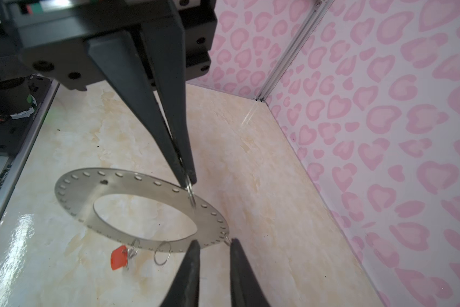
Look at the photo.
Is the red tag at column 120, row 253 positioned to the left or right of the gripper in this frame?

Confirmed: left.

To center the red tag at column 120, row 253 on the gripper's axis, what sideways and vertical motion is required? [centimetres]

You'd move 13.5 cm left and 16.2 cm down.

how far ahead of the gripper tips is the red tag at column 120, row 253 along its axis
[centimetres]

10.9 cm along the approach axis.

